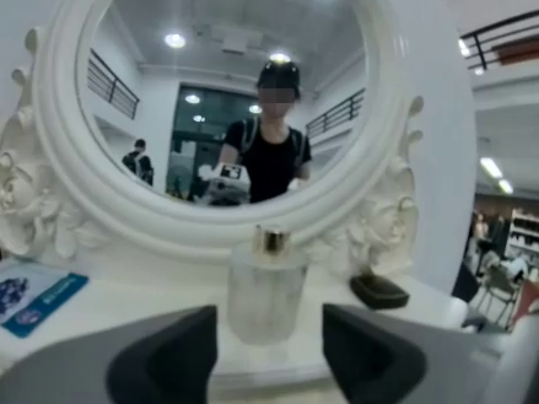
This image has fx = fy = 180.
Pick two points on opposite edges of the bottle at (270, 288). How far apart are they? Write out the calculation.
Physical span ≈ 6.1 cm
Edges: (227, 279), (301, 295)
Span in pixels = √((301 − 227)² + (295 − 279)²) = 76 px
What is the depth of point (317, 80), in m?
3.401
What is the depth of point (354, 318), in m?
0.068
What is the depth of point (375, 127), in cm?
21.8
